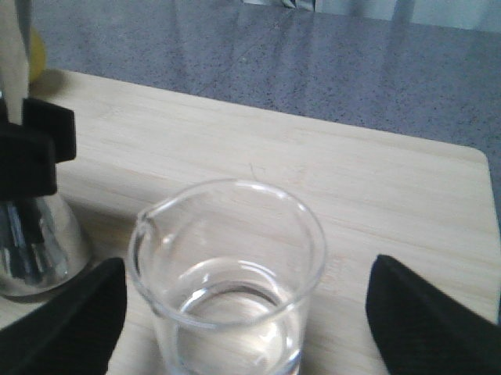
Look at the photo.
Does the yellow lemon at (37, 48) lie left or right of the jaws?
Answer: Left
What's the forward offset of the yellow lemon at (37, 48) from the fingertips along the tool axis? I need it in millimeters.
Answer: 193 mm
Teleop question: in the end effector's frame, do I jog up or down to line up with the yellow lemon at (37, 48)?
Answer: Up
